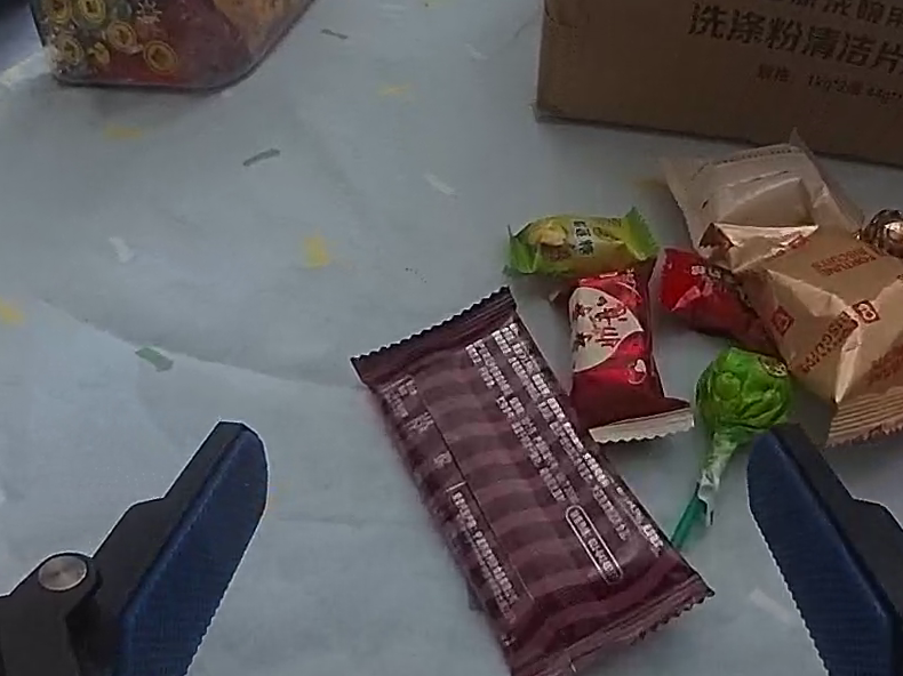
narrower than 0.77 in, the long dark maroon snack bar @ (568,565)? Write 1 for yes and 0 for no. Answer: 0
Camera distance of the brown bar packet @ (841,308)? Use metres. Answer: 0.162 m.
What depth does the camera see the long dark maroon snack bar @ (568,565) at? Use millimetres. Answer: 141 mm.
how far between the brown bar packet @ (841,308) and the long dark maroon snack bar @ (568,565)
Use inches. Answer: 3.6 in.
